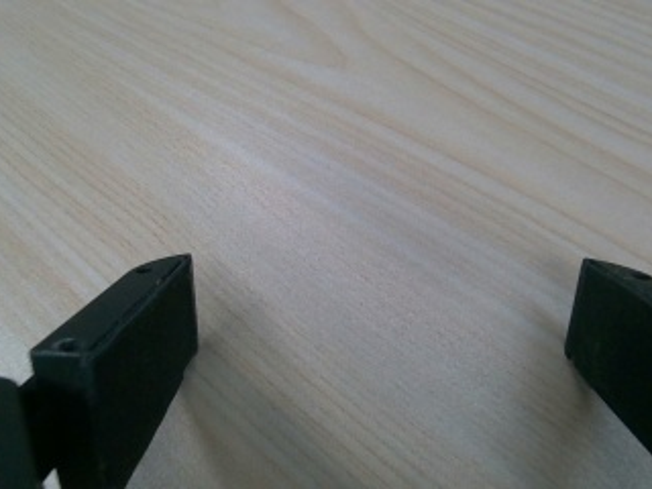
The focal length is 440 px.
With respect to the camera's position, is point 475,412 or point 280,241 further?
point 280,241

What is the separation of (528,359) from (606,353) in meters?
0.022

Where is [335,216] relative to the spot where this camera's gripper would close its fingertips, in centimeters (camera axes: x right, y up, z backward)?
(-0.9, 1.4, -0.5)

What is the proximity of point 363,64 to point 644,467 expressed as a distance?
131 millimetres

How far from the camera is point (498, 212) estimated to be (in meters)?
0.117

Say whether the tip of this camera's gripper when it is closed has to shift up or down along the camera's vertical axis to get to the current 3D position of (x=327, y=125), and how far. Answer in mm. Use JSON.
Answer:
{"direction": "up", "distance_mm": 42}

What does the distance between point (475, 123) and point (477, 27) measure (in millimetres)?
46

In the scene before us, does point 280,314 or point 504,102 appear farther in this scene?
point 504,102

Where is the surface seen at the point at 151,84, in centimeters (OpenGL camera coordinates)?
(-5.6, 5.1, -14.2)

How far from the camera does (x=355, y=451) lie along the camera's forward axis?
91mm

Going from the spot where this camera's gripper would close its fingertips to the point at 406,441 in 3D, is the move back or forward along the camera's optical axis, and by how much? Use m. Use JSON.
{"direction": "back", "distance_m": 0.021}

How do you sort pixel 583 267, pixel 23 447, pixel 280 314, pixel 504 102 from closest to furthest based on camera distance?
1. pixel 23 447
2. pixel 583 267
3. pixel 280 314
4. pixel 504 102

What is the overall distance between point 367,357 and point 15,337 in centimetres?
8.2

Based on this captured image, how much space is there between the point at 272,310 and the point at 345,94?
0.073 metres

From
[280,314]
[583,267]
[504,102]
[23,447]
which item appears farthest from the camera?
[504,102]

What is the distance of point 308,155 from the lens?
127 millimetres

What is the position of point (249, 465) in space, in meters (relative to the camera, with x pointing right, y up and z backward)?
(-0.015, -0.045, -0.090)

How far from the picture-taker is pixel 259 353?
0.331ft

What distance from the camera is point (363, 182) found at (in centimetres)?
12.2

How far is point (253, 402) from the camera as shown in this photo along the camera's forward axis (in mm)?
96

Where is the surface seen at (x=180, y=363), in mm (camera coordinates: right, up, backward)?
(-27, -22, -81)

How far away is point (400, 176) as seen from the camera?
0.123m

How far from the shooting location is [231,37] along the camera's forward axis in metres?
0.153

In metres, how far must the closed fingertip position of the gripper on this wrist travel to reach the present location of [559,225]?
0.051

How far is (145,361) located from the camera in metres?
0.064

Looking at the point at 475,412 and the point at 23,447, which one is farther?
the point at 475,412

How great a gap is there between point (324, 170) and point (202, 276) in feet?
0.145
